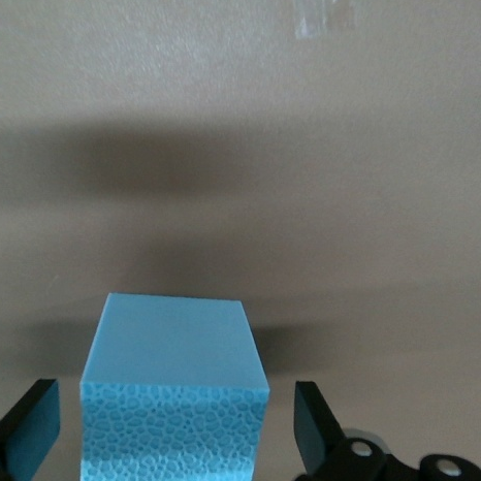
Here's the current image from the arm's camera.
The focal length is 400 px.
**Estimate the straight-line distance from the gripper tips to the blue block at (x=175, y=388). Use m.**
around 0.041m

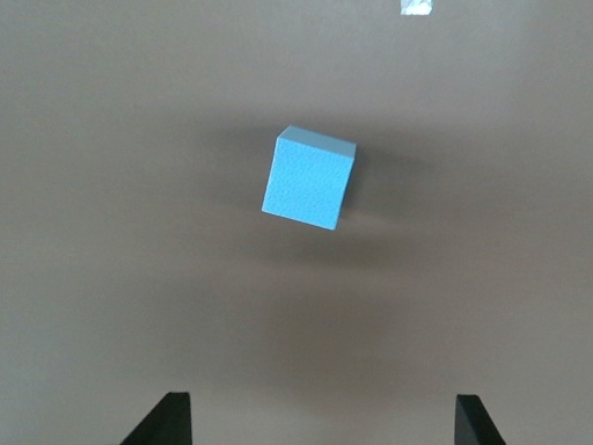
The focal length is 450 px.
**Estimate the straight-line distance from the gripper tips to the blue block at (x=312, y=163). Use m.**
around 0.210m

